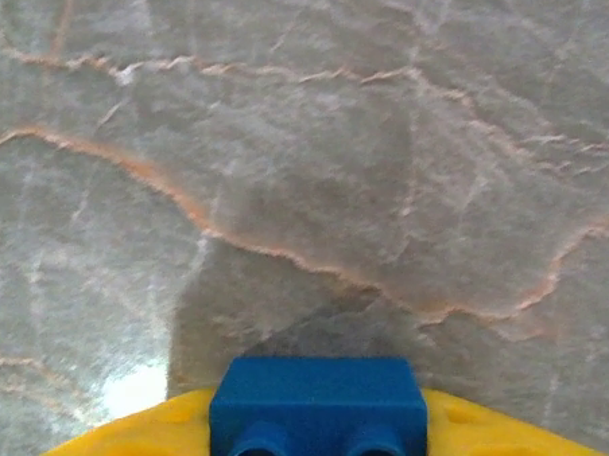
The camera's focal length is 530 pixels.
Is the blue lego brick at 319,440 less than 4 cm out from the lens?
no
Camera distance of pixel 178,34, in centimeters? Just the number.
9.0
How far from the camera would you say pixel 35,409 is, in centimeters? Just the number.
9.8
So how far is pixel 35,409 from the blue lego brick at 319,440, in centimeters? Just the number.
5.6
Quick sanity check: pixel 429,158 more than 4.3 cm out from the camera?
yes
